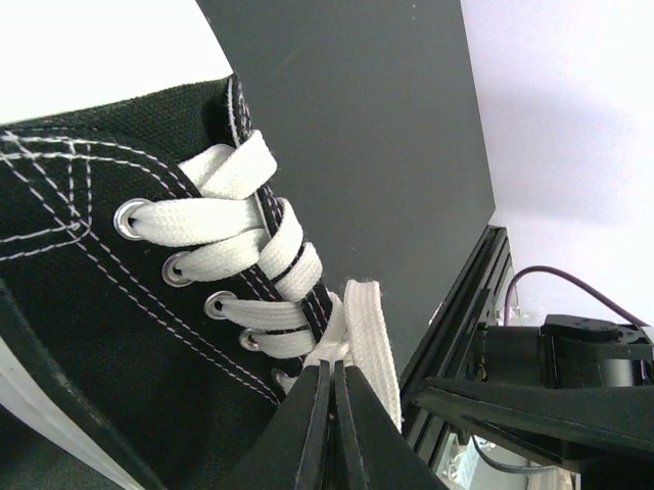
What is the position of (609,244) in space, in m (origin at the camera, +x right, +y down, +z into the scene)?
(0.424, -0.006, 0.599)

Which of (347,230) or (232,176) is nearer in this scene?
(232,176)

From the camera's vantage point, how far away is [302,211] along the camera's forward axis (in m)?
0.202

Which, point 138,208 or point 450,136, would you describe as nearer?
point 138,208

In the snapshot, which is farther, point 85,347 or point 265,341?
point 265,341

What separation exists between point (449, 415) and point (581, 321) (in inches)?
12.27

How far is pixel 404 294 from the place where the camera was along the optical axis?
0.979 feet

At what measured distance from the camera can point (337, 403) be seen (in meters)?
0.071

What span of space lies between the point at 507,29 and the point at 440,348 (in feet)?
1.518

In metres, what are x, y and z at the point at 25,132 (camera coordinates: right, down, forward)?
(-0.054, -0.021, 0.070)

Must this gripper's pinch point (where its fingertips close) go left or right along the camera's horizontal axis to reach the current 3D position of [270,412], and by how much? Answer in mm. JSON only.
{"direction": "left", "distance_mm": 19}

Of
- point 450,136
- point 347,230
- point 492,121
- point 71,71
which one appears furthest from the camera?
point 492,121

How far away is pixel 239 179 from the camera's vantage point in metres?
0.099

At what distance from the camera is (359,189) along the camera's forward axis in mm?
253

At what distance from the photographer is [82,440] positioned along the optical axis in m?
0.088

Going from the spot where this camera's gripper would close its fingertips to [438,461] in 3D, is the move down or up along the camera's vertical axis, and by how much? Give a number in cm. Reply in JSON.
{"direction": "down", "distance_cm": 13.7}

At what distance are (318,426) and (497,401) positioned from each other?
67 mm

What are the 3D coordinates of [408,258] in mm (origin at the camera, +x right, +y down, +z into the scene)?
(62, 8, 310)

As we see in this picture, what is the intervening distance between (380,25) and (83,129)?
11.21 inches

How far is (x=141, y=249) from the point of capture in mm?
90

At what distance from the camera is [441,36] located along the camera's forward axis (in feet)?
1.470

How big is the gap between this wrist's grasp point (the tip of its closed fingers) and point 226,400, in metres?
0.037

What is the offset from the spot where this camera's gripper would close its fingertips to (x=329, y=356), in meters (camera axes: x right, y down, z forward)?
(0.000, -0.004, 0.011)

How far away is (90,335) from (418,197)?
29.2cm

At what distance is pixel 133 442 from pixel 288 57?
0.593 feet

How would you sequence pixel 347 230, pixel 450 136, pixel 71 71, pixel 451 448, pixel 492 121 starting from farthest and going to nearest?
pixel 492 121 > pixel 450 136 > pixel 451 448 > pixel 347 230 > pixel 71 71

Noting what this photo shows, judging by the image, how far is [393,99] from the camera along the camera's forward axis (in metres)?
0.312
